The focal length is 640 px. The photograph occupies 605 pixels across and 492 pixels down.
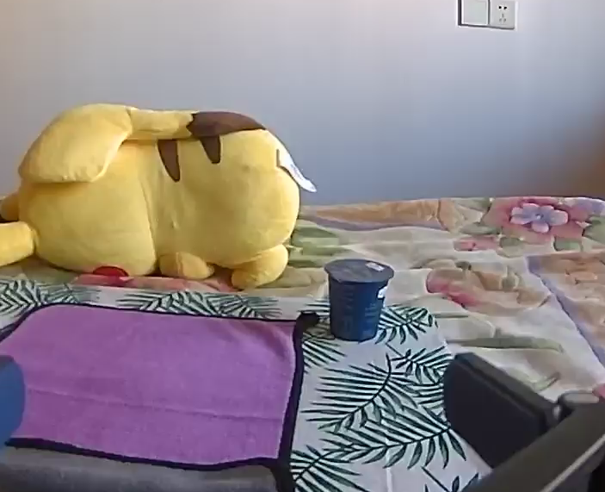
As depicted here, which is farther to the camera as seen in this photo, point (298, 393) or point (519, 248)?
point (519, 248)

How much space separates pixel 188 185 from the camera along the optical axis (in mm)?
801

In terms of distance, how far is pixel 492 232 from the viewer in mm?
1014

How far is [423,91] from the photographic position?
1750 millimetres

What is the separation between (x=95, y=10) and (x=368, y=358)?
5.001 ft

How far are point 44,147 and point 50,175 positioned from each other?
0.129 ft

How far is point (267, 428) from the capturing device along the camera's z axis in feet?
1.497

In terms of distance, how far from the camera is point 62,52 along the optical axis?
1.746 meters

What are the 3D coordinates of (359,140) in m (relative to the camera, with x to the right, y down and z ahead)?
(0.164, -0.299, 1.795)

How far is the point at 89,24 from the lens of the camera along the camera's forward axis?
1.716 meters

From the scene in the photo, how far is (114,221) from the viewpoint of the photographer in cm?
78.1

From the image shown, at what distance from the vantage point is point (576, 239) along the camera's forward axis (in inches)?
38.18

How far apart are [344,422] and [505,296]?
394mm

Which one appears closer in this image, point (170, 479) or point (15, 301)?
point (170, 479)

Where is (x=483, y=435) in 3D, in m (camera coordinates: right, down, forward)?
(0.032, 0.033, 0.105)

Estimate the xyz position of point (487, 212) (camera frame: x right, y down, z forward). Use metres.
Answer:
(0.320, -0.055, 1.069)

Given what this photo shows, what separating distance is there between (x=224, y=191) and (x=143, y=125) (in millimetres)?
144

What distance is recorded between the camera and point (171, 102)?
178.4cm

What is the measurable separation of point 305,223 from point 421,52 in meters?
0.916

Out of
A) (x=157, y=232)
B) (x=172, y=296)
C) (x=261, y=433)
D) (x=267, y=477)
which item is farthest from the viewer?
(x=157, y=232)

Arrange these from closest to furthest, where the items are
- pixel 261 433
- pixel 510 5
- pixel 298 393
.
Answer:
pixel 261 433 → pixel 298 393 → pixel 510 5

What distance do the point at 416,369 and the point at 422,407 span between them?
6.8 centimetres
